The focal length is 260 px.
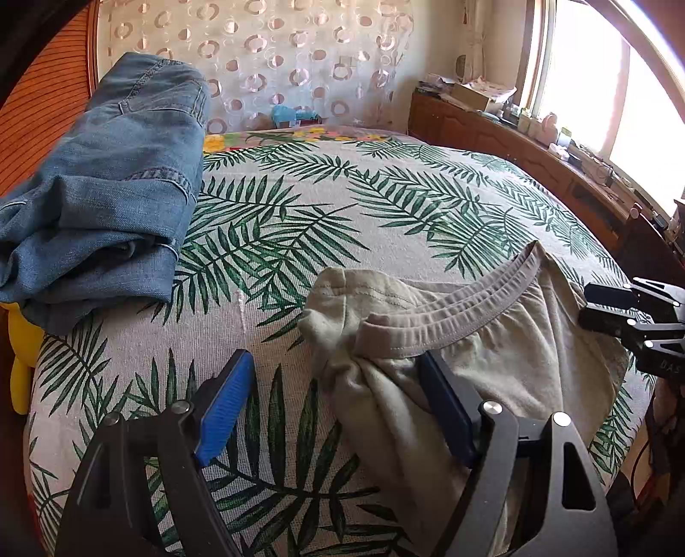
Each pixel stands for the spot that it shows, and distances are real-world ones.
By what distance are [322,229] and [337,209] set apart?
1.19 inches

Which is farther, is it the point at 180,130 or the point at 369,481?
the point at 180,130

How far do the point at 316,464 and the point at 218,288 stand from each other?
0.108m

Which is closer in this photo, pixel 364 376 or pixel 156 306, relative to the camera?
pixel 364 376

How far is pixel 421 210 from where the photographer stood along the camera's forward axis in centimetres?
21.9

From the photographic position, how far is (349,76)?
1.492 metres

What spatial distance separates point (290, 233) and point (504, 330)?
0.151m

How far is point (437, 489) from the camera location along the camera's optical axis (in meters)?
0.069

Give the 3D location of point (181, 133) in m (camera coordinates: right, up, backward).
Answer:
(-0.106, 0.105, -0.136)

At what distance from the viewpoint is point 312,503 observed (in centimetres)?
7.9

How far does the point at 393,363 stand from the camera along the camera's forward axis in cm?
10.1

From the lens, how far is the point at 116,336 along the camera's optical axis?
0.115m

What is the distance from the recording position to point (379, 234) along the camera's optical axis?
188 millimetres

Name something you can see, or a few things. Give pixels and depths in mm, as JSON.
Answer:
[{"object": "wooden sideboard", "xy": [535, 150], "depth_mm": 964}]

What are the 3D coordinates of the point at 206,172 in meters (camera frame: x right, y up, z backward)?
(-0.141, 0.127, -0.244)

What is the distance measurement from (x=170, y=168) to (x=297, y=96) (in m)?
1.944

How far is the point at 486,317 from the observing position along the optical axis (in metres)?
0.125

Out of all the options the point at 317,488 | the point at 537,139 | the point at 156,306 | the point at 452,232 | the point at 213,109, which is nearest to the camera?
the point at 317,488
